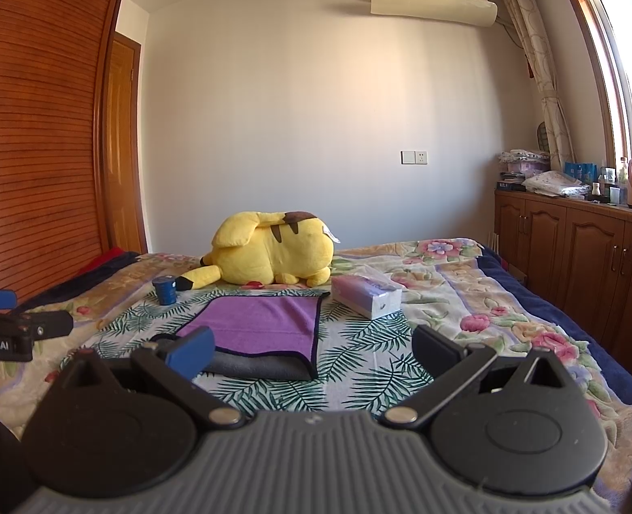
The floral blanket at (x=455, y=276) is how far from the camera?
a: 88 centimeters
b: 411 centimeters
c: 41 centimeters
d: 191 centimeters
a
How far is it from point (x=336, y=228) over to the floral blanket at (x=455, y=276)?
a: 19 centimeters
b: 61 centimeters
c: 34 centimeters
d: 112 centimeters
d
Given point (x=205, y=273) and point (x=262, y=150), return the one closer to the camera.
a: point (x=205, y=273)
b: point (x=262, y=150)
a
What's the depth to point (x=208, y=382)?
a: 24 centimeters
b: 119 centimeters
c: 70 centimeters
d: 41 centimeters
d
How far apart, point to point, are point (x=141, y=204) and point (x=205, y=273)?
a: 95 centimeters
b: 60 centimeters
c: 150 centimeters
c
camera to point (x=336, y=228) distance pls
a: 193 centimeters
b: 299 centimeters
a
